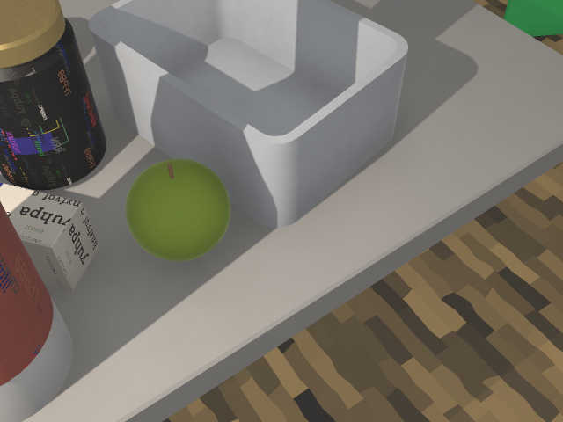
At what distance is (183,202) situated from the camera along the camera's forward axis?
35.6 centimetres

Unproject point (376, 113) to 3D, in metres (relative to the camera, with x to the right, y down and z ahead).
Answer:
(0.063, -0.064, 0.420)

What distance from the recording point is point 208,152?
1.338 ft

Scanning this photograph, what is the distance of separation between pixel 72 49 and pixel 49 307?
6.16 inches

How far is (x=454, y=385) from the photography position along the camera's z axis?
1.09 m

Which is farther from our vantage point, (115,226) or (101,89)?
(101,89)

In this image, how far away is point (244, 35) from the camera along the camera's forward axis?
52.9 cm

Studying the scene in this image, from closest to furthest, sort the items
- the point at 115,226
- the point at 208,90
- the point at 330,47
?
the point at 115,226, the point at 330,47, the point at 208,90

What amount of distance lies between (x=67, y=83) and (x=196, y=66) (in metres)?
0.15

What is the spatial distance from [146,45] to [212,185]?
16.8cm

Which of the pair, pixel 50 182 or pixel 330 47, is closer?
pixel 50 182

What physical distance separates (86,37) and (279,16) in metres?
0.18

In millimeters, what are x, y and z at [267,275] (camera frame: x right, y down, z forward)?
(-8, 39, 389)

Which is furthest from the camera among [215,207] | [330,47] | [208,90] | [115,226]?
[208,90]

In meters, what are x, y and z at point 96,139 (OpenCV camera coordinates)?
(-0.125, -0.048, 0.431)

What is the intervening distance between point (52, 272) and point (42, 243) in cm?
2.8

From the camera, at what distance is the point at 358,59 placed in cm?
45.1

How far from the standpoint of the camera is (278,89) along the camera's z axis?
496 mm

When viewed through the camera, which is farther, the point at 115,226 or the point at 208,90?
the point at 208,90

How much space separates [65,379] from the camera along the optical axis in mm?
346

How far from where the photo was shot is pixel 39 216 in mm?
362

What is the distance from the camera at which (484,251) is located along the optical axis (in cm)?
127.5

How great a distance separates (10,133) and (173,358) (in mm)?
169
